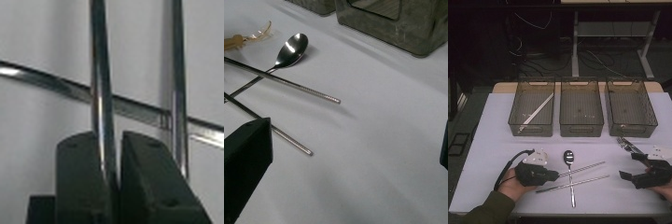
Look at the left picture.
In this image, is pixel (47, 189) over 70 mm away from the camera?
Yes
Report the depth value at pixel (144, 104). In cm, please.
The camera is 15.9 cm from pixel (144, 104).
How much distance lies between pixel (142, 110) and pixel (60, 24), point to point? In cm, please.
Somewhere around 4.6 cm.
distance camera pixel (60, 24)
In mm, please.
Estimated at 171 mm.
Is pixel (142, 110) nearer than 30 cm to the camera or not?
Yes
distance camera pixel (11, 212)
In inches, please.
Depth: 5.0 in.
